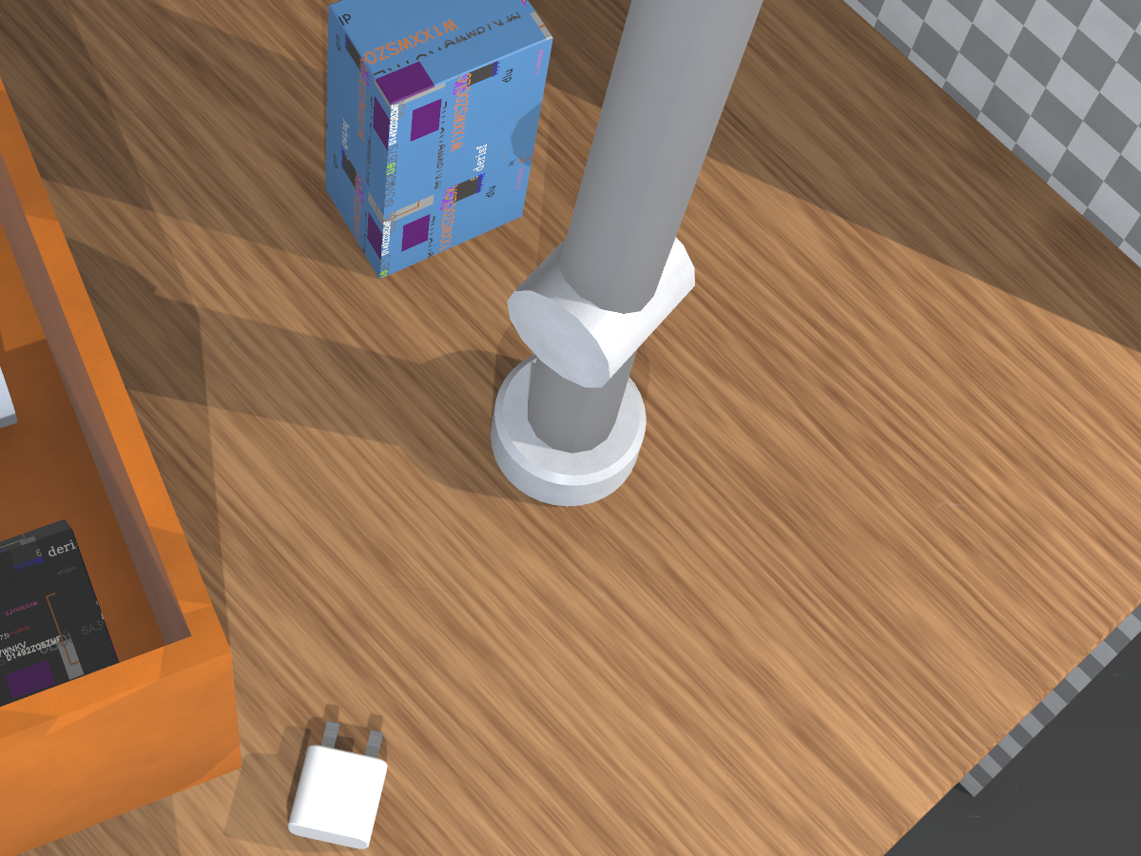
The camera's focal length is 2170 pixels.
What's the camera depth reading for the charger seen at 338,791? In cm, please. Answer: about 105.1 centimetres
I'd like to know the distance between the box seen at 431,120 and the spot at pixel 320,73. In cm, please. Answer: about 19.7 centimetres
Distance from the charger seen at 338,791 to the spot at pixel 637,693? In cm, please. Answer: about 16.3 centimetres
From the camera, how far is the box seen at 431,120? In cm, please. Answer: about 107.7 centimetres
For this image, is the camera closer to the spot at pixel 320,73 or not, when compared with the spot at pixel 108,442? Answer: no
